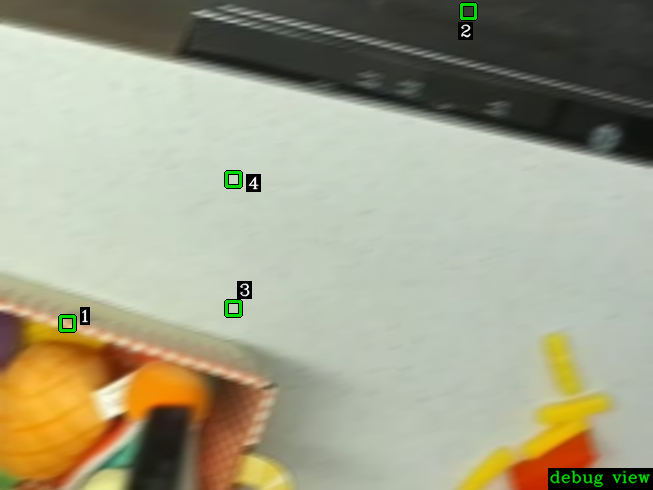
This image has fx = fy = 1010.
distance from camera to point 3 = 73.4 cm
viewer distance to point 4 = 70.3 cm
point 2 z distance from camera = 155.5 cm
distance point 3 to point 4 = 9.7 cm
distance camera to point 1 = 62.8 cm
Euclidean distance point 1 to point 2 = 107.6 cm
